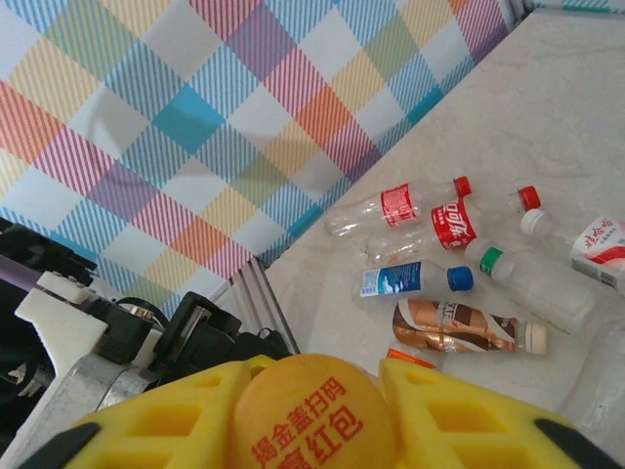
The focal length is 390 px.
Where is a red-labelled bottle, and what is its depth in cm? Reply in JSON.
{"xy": [395, 207], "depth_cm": 58.6}
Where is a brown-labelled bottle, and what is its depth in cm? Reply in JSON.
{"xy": [459, 325], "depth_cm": 43.2}
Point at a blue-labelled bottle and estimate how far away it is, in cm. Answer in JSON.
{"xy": [405, 278], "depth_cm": 50.4}
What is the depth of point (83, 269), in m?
0.27
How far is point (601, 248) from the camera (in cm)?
37.2
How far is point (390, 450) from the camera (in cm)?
6.6
